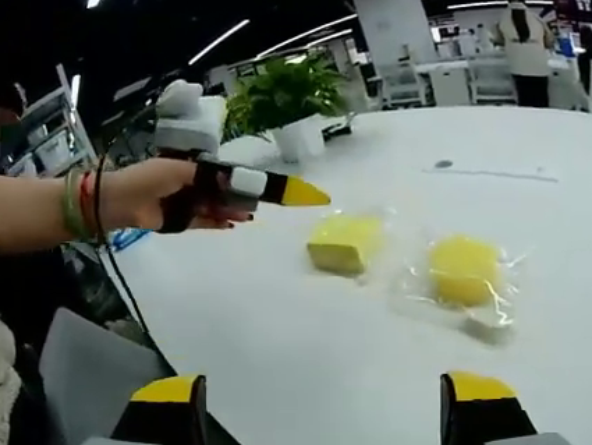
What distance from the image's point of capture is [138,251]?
81.4 centimetres

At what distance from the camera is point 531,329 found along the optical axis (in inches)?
7.97

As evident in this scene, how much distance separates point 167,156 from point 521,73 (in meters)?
2.891

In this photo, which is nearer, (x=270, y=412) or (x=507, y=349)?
(x=507, y=349)

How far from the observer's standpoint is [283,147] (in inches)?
35.21

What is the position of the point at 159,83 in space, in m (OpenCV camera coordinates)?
(-2.806, -2.869, 5.061)

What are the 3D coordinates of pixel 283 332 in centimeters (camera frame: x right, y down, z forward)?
(-1.7, 13.2, 33.7)

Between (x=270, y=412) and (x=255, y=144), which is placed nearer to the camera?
(x=270, y=412)

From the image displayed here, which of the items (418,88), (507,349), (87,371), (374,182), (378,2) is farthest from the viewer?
(378,2)

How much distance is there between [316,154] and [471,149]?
0.462 m

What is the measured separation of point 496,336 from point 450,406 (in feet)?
0.683

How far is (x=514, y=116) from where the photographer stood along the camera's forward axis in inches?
28.11

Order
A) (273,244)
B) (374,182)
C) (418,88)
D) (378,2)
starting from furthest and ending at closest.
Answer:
(378,2)
(418,88)
(374,182)
(273,244)

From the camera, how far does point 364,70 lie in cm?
482.6

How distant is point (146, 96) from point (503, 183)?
629.8 cm

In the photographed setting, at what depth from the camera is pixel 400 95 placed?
121.70 inches

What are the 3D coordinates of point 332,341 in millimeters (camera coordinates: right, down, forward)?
(38, 128, 299)

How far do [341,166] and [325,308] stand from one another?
0.487 metres

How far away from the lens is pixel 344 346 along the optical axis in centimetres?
28.7

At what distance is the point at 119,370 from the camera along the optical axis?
0.283 metres

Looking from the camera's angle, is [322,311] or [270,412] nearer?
[270,412]

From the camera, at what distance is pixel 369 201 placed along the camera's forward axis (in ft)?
1.767

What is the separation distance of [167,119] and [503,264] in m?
0.402
